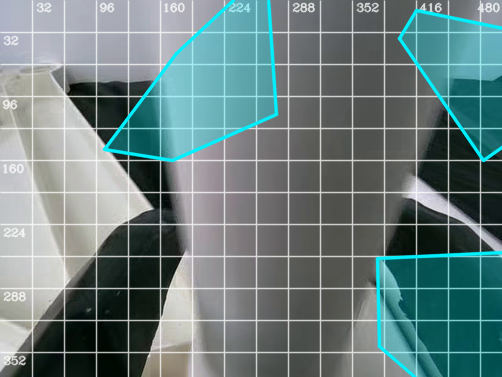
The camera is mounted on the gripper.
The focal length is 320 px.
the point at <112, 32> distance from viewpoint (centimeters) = 43
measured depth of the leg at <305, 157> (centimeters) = 5
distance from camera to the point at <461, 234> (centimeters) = 7
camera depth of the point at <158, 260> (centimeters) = 7
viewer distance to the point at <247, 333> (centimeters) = 7
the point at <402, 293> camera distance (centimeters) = 8
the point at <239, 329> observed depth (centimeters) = 7
